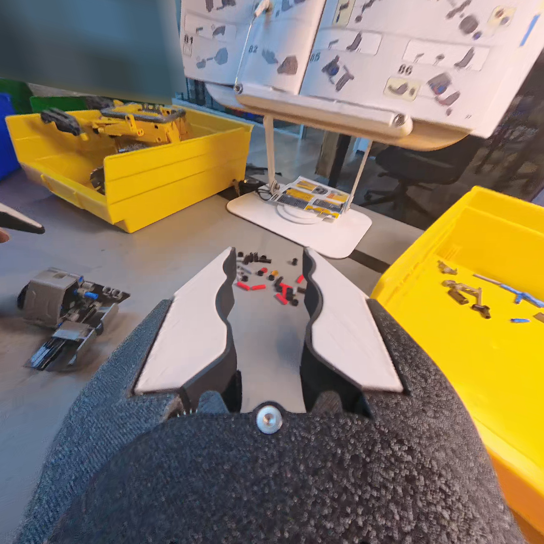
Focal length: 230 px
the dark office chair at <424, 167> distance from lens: 167.7 centimeters
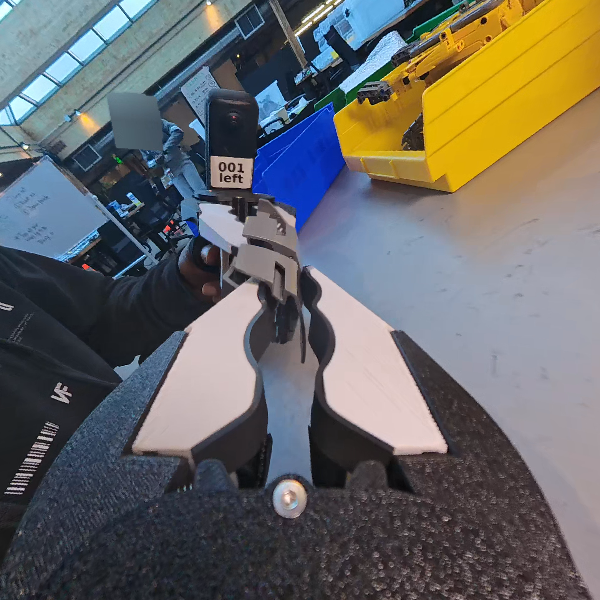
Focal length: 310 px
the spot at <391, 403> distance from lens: 7.3 centimeters
